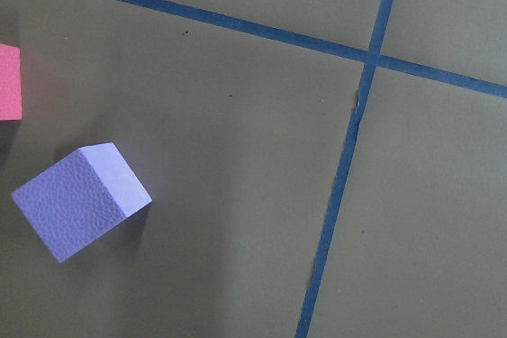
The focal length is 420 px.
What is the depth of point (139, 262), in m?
0.356
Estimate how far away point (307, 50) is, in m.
0.352
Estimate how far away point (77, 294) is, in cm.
35.6
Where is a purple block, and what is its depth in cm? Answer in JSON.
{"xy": [81, 199], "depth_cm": 28.7}
